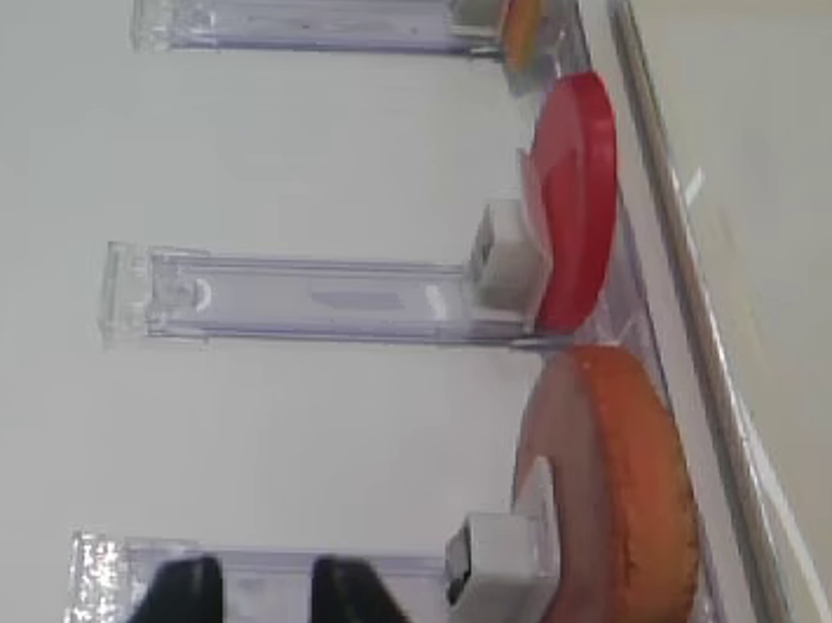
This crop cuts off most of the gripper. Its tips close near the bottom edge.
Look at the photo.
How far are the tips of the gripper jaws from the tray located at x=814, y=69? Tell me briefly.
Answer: approx 44.9 centimeters
